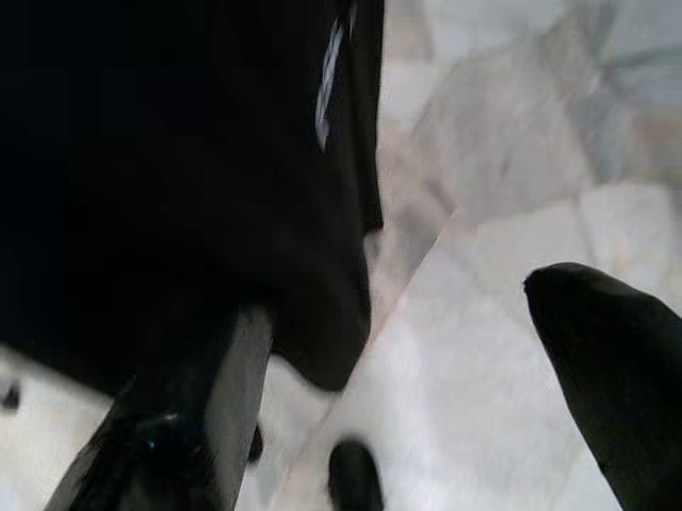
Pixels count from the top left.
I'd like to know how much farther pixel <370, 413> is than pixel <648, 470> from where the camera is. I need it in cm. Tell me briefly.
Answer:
I'd say 57.1 centimetres.
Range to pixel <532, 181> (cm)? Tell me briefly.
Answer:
72.5 centimetres or so.
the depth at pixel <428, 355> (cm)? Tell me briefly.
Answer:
It's 65.2 centimetres away.
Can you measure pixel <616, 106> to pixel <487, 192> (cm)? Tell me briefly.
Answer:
I'd say 31.9 centimetres.
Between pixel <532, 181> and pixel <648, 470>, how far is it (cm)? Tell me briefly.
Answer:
Just about 73.2 centimetres.
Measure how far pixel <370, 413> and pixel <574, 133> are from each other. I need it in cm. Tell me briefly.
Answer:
Straight line: 60.2 centimetres.
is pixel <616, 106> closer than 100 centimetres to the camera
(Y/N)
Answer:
Y
